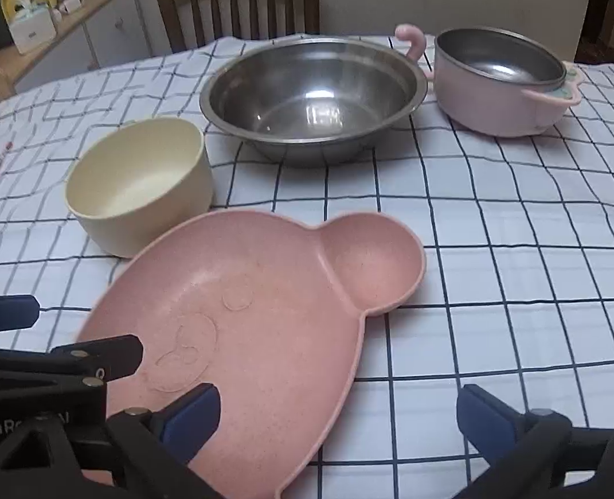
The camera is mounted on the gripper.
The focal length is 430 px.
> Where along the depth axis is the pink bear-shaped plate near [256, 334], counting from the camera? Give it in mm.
Somewhere near 241 millimetres.
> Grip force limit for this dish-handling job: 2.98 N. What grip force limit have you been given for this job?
My grip force limit for this job is 2.98 N.
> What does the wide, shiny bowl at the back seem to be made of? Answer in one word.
Metal
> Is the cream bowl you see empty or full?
It is empty
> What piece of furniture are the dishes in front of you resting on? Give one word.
Table
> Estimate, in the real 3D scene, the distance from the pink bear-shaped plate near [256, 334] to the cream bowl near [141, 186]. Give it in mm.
About 175 millimetres.
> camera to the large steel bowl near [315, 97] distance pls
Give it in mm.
The camera is 395 millimetres from the large steel bowl near [315, 97].
